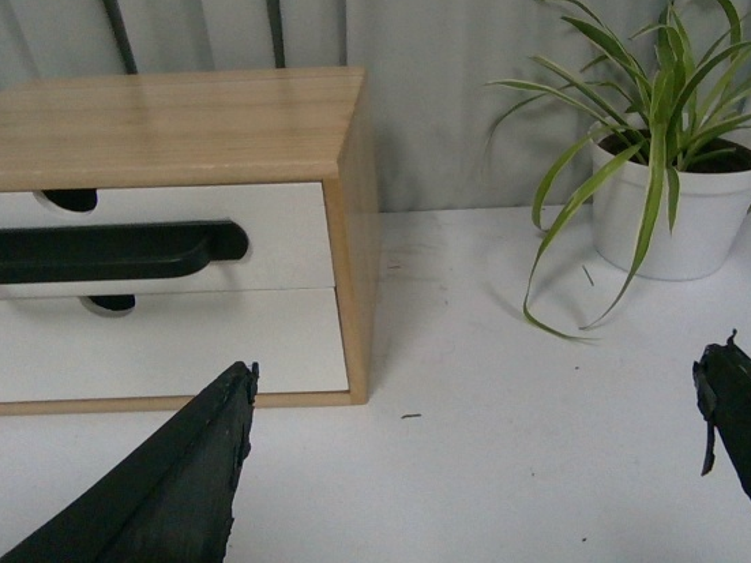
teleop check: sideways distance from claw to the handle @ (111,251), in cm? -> The lateral offset of the handle @ (111,251) from the gripper fingertips is 18.9 cm left.
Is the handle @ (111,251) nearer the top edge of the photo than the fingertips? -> Yes.
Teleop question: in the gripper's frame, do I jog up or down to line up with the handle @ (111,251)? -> In the gripper's own frame, pointing straight at the handle @ (111,251) requires the gripper to move down.
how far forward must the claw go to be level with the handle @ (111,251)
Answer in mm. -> Depth-wise, along the approach, the handle @ (111,251) lies in front of the fingers by 203 mm.
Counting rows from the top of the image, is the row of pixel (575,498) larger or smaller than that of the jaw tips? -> The row number is larger for pixel (575,498).
